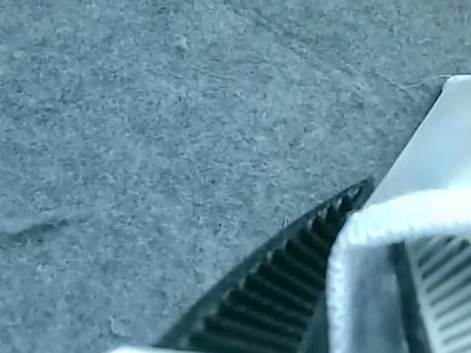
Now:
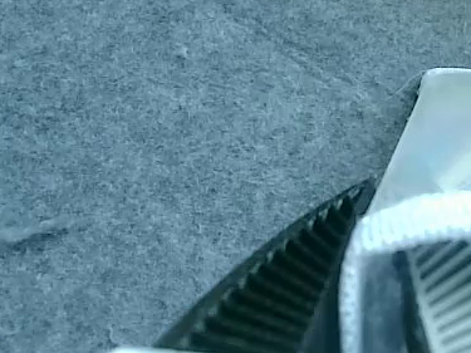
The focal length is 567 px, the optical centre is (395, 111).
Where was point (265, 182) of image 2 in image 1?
[266, 173]
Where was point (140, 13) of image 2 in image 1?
[139, 4]
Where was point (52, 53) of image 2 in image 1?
[51, 44]
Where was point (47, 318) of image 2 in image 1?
[48, 309]
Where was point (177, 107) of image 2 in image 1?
[177, 98]
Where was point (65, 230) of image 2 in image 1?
[66, 221]
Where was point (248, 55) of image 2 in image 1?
[247, 47]
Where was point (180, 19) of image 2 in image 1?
[179, 10]
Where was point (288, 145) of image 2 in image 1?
[288, 136]
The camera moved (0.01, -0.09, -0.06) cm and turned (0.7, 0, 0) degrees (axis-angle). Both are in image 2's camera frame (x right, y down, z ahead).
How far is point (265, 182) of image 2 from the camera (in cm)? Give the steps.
In image 1: (266, 173)
Lens distortion: small
Corrected for the turn = (266, 173) rotated by (-0.7, 0, 0) degrees = (266, 180)
Shift in y = 180 − 182 = -2 px, too small to triangulate
Depth by eye ≈ 27.4 cm
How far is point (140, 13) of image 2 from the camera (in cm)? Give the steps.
In image 1: (139, 4)
Lens distortion: small
Corrected for the turn = (139, 4) rotated by (-0.7, 0, 0) degrees = (140, 11)
Shift in y = 11 − 13 = -2 px, too small to triangulate
Depth by eye ≈ 28.7 cm
